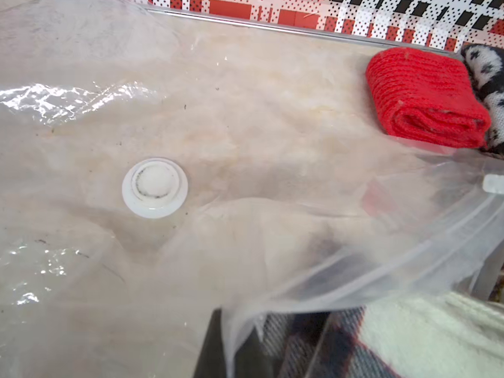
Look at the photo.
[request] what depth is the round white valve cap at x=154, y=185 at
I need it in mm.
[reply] 255 mm
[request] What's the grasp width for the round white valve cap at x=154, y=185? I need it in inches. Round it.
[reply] 2 in
